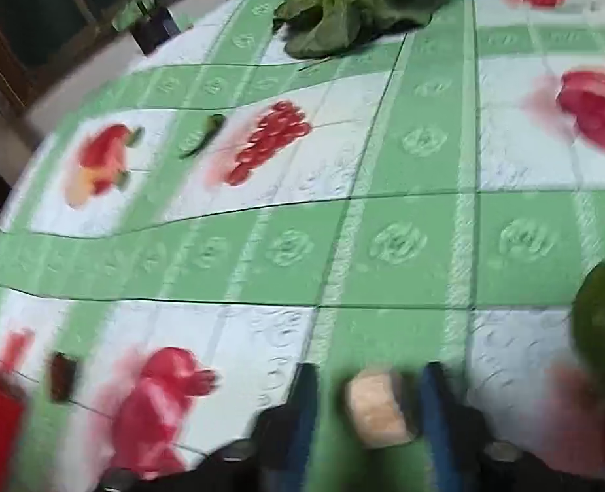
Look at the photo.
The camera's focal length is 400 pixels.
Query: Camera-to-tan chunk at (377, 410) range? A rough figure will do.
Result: 10 cm from the camera.
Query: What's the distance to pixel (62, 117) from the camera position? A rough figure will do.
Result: Maybe 161 cm.
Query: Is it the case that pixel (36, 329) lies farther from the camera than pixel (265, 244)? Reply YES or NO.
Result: YES
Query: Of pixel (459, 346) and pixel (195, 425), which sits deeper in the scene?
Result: Pixel (195, 425), it's more distant.
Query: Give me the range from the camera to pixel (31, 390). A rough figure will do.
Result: Depth: 22 cm.
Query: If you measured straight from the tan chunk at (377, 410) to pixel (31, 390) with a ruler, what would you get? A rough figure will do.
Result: ~25 cm
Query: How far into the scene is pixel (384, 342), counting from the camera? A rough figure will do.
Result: Close to 14 cm.
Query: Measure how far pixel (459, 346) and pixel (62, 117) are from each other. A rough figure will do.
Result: I get 203 cm.
